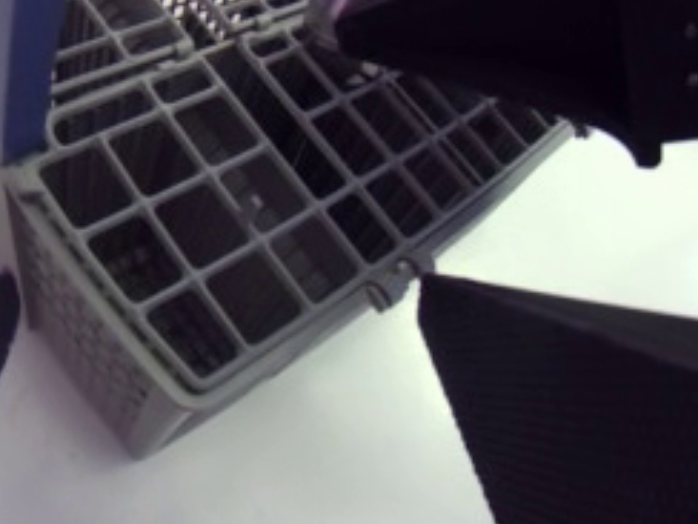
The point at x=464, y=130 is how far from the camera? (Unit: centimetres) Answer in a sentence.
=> The point at x=464, y=130 appears at a camera distance of 17.7 cm.
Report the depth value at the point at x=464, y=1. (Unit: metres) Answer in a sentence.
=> Looking through the camera, the point at x=464, y=1 is about 0.126 m away.
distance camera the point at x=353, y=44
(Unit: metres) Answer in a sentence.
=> The point at x=353, y=44 lies at roughly 0.148 m from the camera.
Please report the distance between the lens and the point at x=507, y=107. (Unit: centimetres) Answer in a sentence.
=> The z-distance from the camera to the point at x=507, y=107 is 18.7 cm.
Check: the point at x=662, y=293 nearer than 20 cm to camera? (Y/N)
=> N
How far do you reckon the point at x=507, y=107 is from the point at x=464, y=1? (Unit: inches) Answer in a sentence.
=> The estimated distance from the point at x=464, y=1 to the point at x=507, y=107 is 2.6 in.
